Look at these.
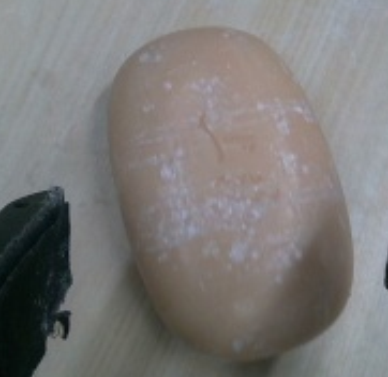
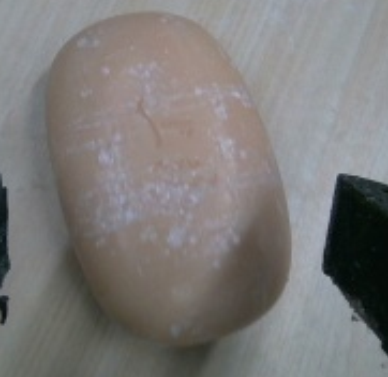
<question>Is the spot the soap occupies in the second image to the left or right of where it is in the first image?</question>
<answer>left</answer>
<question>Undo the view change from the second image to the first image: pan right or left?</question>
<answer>right</answer>
